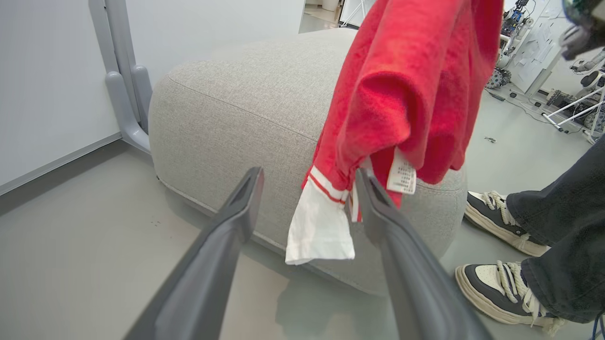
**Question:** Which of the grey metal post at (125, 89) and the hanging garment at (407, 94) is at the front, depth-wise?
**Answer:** The hanging garment.

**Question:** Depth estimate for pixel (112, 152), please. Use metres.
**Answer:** Approx. 0.641 m.

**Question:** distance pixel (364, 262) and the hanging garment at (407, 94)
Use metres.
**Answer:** Approx. 0.295 m.

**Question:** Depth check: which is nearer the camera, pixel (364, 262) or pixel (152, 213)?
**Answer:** Pixel (364, 262).

